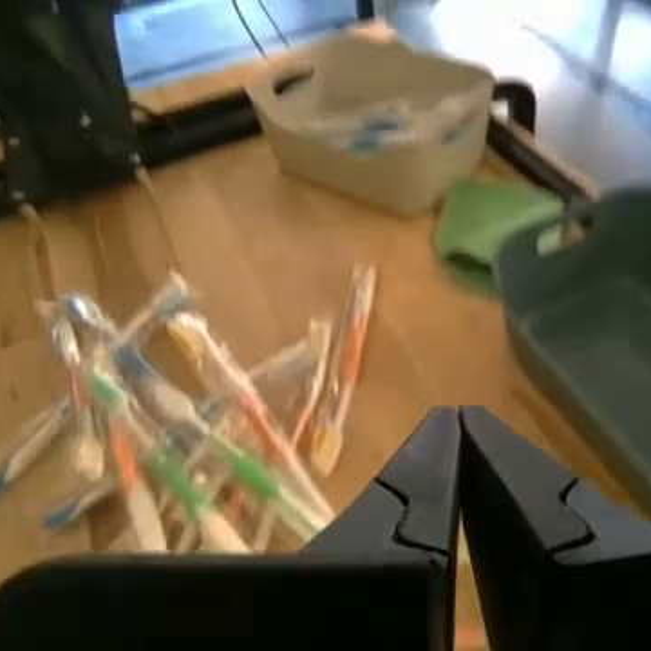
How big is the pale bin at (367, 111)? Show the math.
Real size ~ 21.8 cm
Edges: (258, 78), (480, 155)
Apparent size = sqrt((480 - 258)**2 + (155 - 78)**2) = 235 px
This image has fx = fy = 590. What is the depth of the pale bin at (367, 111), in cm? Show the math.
Distance = focal length * real size / apparent size = 590 * 21.8 / 235 = 54.7 cm
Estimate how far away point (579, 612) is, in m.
0.050
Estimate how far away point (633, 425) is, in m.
0.353
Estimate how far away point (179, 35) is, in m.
2.847
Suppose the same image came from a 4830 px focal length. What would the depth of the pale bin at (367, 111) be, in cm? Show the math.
Distance = focal length * real size / apparent size = 4830 * 21.8 / 235 = 448.1 cm
